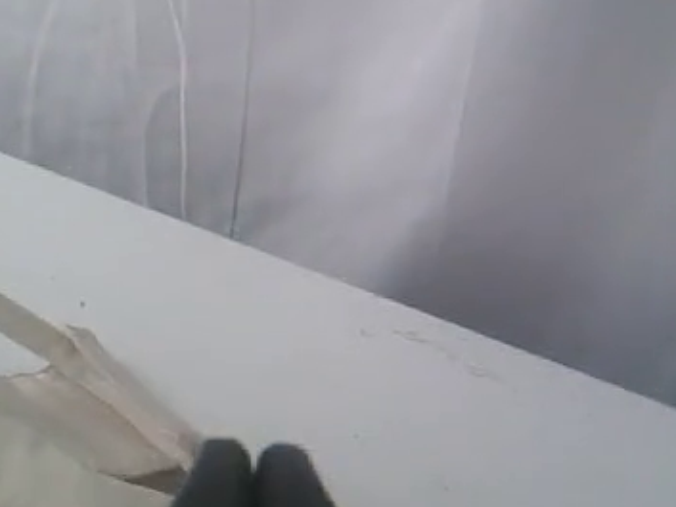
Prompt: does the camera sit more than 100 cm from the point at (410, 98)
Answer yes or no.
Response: No.

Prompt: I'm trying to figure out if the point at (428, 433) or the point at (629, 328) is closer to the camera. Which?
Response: point at (428, 433)

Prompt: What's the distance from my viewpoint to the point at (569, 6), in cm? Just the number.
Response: 57.6

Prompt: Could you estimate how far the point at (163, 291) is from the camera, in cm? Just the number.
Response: 62.9

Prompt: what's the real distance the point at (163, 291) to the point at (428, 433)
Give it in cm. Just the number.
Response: 20.1

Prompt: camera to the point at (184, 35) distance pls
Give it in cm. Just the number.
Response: 72.4

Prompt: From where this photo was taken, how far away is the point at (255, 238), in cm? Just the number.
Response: 80.3

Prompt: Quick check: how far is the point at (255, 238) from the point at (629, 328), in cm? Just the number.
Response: 30.6

